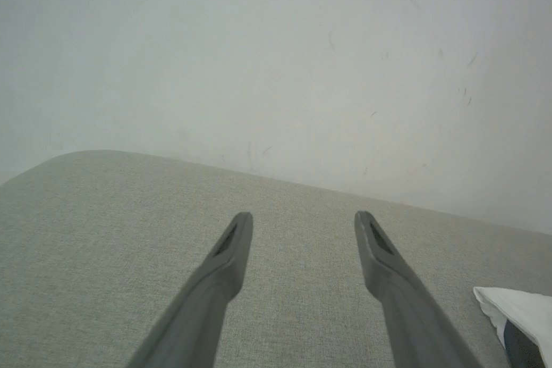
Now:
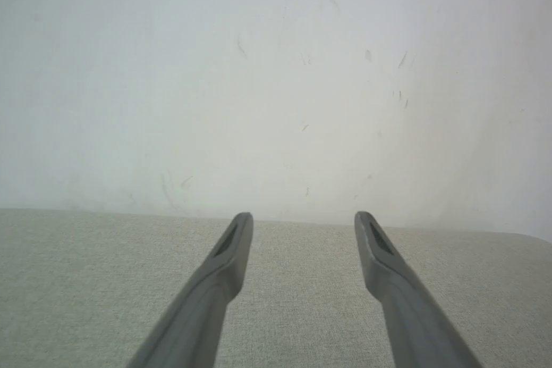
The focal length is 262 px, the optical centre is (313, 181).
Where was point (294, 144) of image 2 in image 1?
[361, 127]
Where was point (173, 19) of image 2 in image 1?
[280, 14]
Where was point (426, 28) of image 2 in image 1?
[498, 33]
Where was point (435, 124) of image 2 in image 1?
[494, 123]
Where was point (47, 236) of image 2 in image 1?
[179, 175]
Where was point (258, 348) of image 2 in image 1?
[338, 268]
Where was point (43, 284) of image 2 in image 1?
[188, 205]
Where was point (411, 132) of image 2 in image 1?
[469, 128]
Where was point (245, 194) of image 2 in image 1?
[312, 166]
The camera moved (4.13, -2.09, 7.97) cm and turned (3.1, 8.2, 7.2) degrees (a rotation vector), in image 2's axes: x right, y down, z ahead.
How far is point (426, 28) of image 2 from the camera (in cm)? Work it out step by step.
In image 1: (498, 33)
Lens distortion: too large to triangulate
Estimated depth ~ 42.7 cm
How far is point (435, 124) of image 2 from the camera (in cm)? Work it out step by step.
In image 1: (494, 123)
Lens distortion: small
Corrected for the turn = (494, 123) rotated by (-3.1, -8.2, -7.2) degrees = (435, 124)
Parallax in x = 435 - 435 = 0 px, too small to triangulate
Estimated depth ~ 51.6 cm
